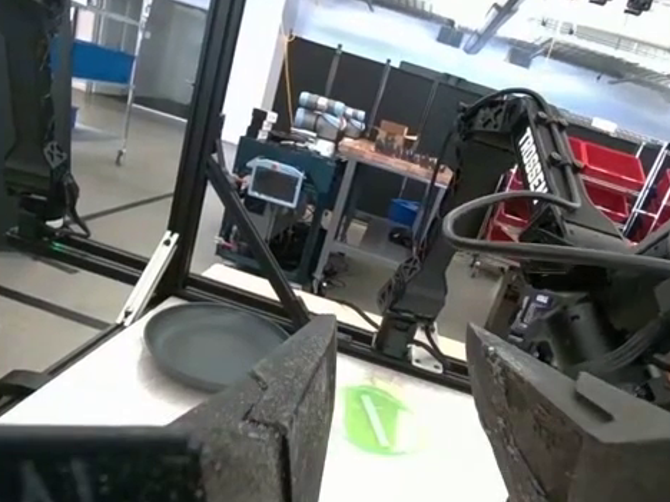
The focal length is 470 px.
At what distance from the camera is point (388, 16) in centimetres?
440.6

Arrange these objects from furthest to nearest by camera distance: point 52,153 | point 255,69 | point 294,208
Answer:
point 255,69, point 294,208, point 52,153

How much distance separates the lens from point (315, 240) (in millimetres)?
2900

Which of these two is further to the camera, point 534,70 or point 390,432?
point 534,70

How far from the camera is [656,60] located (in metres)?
4.01

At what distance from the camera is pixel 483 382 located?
9.2cm

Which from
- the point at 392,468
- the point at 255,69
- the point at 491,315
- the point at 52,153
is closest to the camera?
the point at 392,468

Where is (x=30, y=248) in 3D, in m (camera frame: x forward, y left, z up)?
(0.728, 0.469, 0.004)

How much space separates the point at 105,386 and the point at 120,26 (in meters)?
4.21

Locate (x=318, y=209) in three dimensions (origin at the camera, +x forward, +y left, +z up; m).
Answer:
(2.782, 0.095, 0.247)

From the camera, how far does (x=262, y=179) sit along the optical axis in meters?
2.54

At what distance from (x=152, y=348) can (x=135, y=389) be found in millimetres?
56

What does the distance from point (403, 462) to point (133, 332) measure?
1.190 ft

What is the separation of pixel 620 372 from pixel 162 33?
489.1 cm

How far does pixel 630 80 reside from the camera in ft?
14.05

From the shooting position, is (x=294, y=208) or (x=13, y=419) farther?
(x=294, y=208)

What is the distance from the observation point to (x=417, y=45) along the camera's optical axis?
442.9 cm

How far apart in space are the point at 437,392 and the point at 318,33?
447.8 centimetres

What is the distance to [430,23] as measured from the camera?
14.371 ft

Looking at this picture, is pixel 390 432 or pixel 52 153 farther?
pixel 52 153

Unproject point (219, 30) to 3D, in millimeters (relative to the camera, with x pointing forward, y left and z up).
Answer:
(599, 147, 283)

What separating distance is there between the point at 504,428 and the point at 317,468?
35 mm

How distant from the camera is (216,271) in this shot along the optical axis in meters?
0.84
